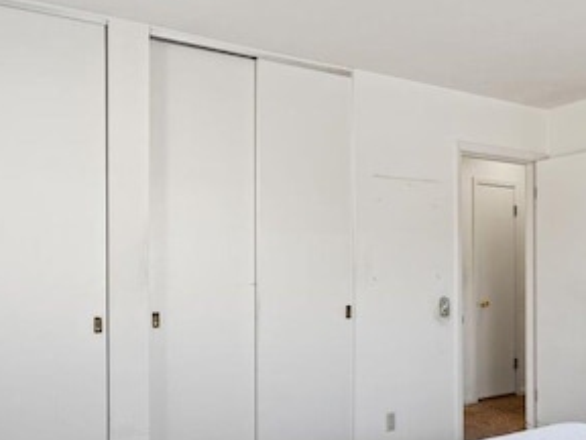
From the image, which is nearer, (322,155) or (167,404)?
(167,404)

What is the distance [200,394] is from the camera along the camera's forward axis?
283 centimetres

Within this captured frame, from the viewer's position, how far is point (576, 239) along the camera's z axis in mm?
3639

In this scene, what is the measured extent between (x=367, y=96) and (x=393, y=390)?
1.75 m

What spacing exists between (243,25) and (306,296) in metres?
1.40

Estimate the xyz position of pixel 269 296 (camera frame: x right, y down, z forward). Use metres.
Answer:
(-0.12, 0.42, 3.04)

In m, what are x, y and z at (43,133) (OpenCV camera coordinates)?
(-1.07, -0.35, 2.56)

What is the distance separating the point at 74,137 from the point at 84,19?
528mm

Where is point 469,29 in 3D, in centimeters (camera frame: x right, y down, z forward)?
(84, -88, 279)

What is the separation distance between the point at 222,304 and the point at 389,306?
1047 mm

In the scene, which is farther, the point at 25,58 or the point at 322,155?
the point at 322,155

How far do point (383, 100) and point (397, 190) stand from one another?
0.53 metres

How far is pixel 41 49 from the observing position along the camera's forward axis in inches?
102

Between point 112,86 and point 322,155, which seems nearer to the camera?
point 112,86

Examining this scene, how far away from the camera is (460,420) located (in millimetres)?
3512

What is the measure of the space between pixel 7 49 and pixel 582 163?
3.29m

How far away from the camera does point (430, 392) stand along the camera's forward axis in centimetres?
344

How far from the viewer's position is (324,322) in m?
3.17

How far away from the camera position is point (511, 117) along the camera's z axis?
12.9 feet

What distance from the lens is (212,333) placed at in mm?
2892

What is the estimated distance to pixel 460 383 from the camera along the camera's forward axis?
3570 millimetres
